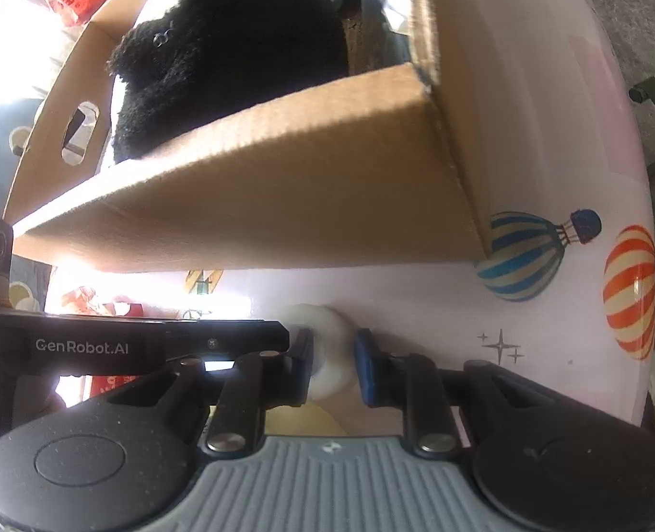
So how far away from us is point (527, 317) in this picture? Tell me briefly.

In camera coordinates, point (527, 317) has a depth of 154 mm.

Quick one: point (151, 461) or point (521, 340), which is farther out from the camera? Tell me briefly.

Looking at point (521, 340) and point (151, 461), the one further back is point (521, 340).

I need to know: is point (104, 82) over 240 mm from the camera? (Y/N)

Y

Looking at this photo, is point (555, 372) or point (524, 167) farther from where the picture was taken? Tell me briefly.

Between point (524, 167) and point (555, 372), the one that lies farther from the camera is point (524, 167).

